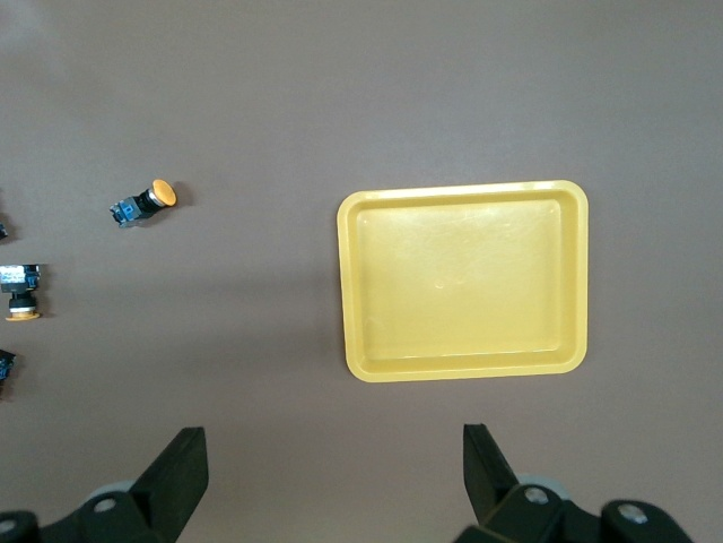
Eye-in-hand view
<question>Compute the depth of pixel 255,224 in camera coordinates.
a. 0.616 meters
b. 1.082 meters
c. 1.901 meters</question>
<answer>a.</answer>
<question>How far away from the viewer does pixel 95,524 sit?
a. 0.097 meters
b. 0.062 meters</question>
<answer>a.</answer>
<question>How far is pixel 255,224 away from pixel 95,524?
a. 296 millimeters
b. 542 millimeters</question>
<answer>b.</answer>
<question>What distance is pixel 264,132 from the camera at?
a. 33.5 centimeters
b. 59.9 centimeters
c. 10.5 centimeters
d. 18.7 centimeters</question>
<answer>b.</answer>
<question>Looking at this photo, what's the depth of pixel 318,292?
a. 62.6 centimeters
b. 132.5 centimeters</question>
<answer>a.</answer>
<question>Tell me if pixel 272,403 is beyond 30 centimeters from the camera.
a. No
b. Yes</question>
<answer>b.</answer>
